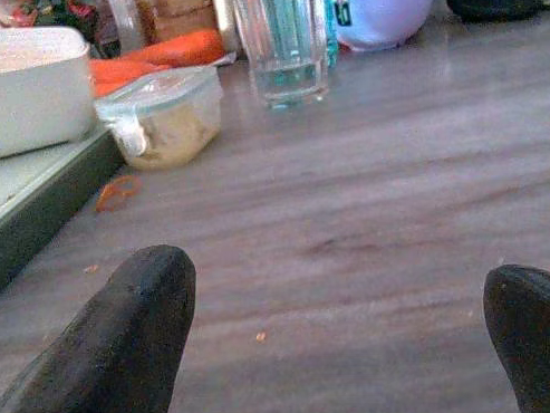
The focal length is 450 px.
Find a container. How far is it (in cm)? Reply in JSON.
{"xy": [162, 117], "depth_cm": 27.2}
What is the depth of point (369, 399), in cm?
12.7
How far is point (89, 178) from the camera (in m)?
0.277
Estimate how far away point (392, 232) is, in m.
0.194
